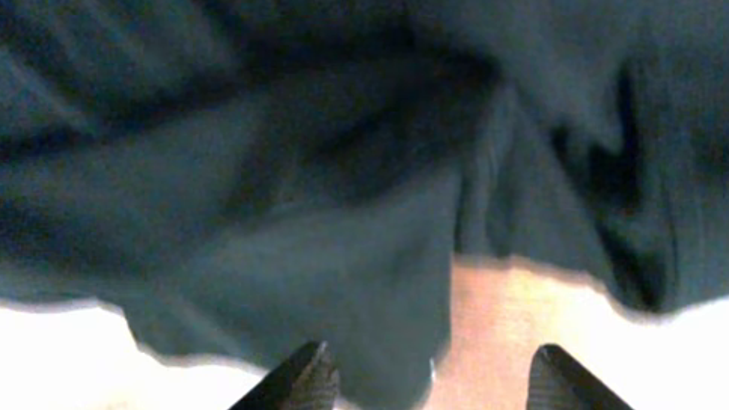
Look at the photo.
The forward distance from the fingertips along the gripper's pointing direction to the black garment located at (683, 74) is 3.0 inches.
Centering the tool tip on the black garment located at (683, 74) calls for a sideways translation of 3.0 inches right.
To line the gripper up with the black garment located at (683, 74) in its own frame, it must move 1.6 inches up.
